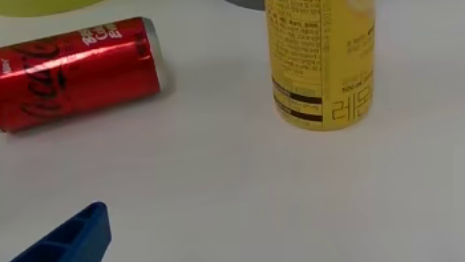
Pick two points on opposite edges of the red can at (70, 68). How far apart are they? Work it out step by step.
Actual size ≈ 5.2 cm
Edge pixels: (62, 34), (82, 114)
Size in pixels = sqrt((82 - 62)^2 + (114 - 34)^2) = 82 px
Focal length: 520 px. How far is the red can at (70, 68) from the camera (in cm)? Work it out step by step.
Distance from the camera = focal length * actual size / size in pixels = 520 * 5.2 / 82 = 33.0 cm
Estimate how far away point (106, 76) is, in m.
0.320
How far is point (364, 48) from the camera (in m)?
0.296
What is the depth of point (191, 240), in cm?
25.7
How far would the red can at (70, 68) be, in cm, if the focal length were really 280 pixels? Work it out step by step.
Distance from the camera = focal length * actual size / size in pixels = 280 * 5.2 / 82 = 17.8 cm
